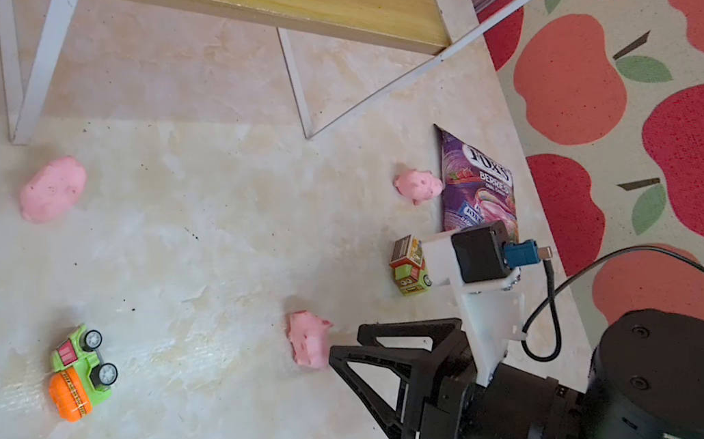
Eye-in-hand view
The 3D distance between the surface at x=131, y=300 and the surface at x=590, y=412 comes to 27.8 centimetres.
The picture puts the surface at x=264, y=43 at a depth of 48.5 centimetres.
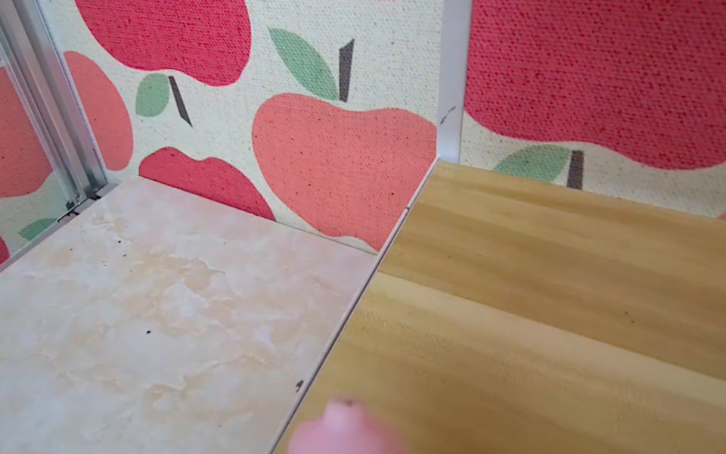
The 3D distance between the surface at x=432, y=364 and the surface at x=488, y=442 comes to 2.8 centimetres.
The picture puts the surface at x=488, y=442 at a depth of 14.8 centimetres.
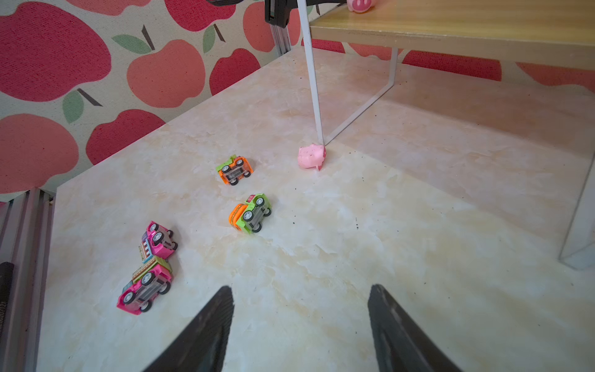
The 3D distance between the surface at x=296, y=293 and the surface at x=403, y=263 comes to 11.2 centimetres.
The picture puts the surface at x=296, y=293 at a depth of 21.3 centimetres.
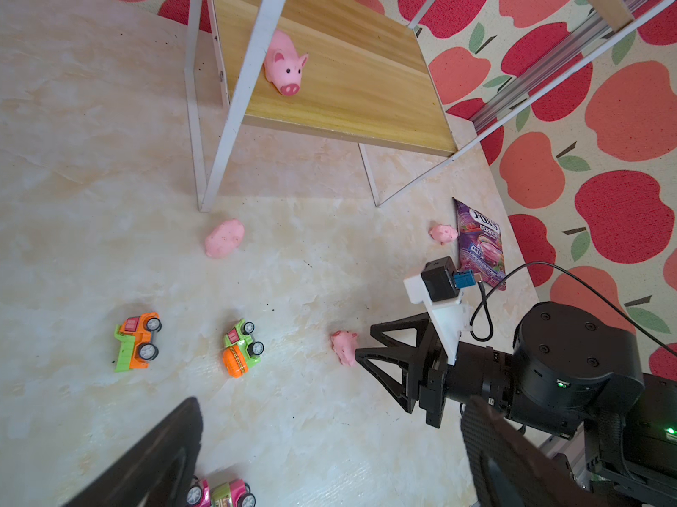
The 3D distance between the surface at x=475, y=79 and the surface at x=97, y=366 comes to 86.5 centimetres.
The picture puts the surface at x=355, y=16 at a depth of 34.7 centimetres.
